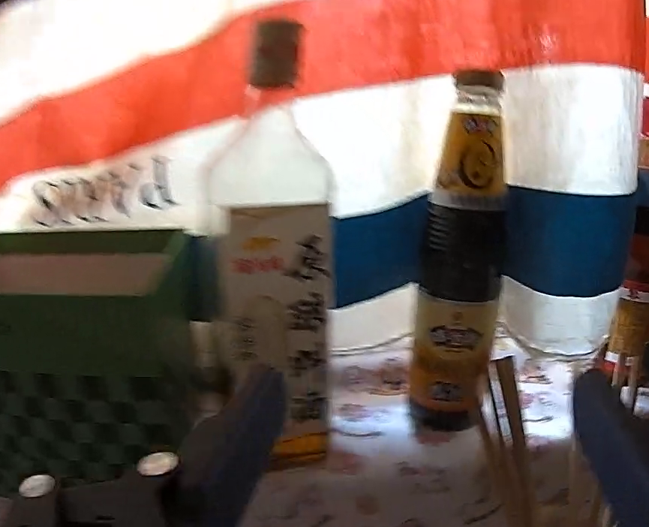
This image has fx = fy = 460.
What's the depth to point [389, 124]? Point [389, 124] lies at roughly 27.4 centimeters from the camera.
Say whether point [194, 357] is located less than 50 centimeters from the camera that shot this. Yes
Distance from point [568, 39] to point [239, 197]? The direct distance between point [239, 197] and point [568, 39] works out to 20.4 centimeters.
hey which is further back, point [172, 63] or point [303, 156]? Comparing point [172, 63] with point [303, 156], the object at greater depth is point [172, 63].
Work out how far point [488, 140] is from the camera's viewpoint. The scene depth at point [488, 140] is 25.7 centimeters.
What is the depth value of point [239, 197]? In camera coordinates, point [239, 197] has a depth of 22.3 centimeters.
